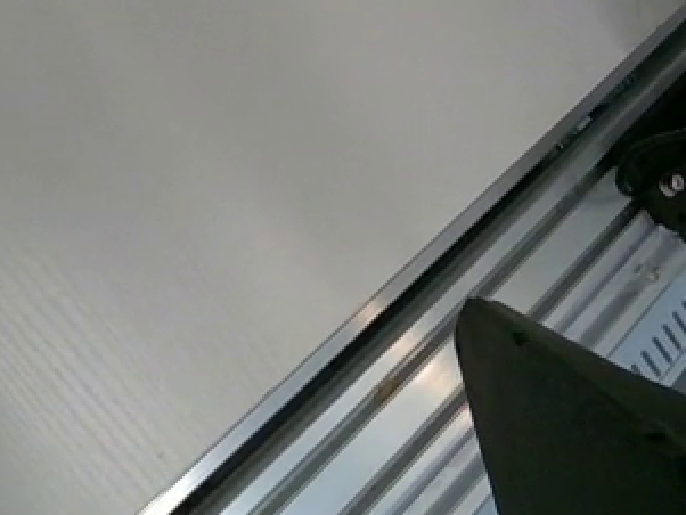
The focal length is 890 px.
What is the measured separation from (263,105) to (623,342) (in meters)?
0.240

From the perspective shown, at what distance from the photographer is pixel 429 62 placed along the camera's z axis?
47.3 cm

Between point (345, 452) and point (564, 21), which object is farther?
point (564, 21)

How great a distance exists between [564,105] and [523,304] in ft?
0.392

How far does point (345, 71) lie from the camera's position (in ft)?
1.462

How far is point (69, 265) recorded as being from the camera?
36.1cm

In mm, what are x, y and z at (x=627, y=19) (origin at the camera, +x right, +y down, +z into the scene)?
(169, -144, 554)

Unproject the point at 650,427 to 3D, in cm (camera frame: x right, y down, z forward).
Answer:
(3.1, 1.7, 9.6)

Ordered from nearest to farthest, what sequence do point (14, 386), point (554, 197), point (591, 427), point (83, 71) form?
point (591, 427) → point (14, 386) → point (83, 71) → point (554, 197)

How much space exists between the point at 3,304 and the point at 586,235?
0.316 metres

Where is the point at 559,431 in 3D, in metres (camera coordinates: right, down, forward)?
(0.026, 0.021, 0.114)

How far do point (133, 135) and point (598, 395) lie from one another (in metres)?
0.312

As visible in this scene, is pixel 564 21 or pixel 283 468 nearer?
pixel 283 468

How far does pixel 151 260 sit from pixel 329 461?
122 mm

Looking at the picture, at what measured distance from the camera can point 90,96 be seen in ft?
1.231

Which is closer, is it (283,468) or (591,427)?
(591,427)

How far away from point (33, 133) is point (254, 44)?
11.8cm

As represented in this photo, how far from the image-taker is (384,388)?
43.2 centimetres

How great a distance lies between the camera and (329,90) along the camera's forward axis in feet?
1.440

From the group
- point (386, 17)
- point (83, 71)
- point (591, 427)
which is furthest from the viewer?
point (386, 17)

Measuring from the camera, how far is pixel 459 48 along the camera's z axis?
0.485 meters

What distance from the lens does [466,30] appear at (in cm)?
48.8

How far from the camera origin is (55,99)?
0.367 meters
